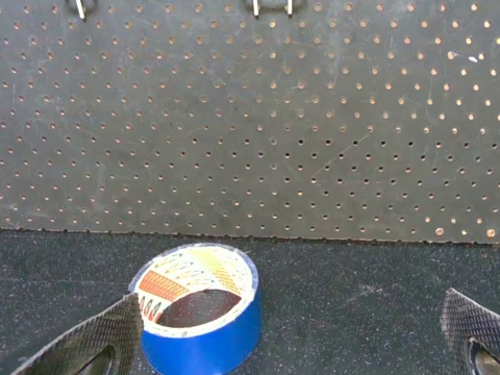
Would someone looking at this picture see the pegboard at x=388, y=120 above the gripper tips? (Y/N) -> Y.
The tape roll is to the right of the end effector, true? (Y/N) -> N.
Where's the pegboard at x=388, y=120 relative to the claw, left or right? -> Right.
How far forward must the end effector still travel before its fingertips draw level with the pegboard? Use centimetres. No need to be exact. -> Approximately 22 cm.
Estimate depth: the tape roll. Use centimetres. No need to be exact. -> Approximately 29 cm.
